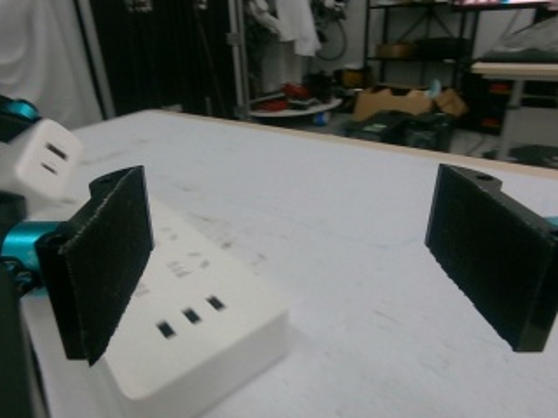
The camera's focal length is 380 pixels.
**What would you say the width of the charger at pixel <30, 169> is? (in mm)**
41 mm

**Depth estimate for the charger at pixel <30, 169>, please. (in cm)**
19.4 cm

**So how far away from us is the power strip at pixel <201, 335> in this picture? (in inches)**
6.9 in

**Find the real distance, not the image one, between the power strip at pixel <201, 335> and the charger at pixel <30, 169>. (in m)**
0.121 m

